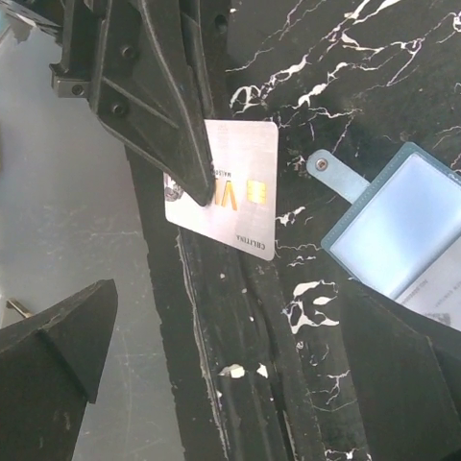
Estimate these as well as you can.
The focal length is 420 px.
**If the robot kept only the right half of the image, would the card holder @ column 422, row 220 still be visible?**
yes

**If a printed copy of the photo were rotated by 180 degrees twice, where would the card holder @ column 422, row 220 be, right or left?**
right

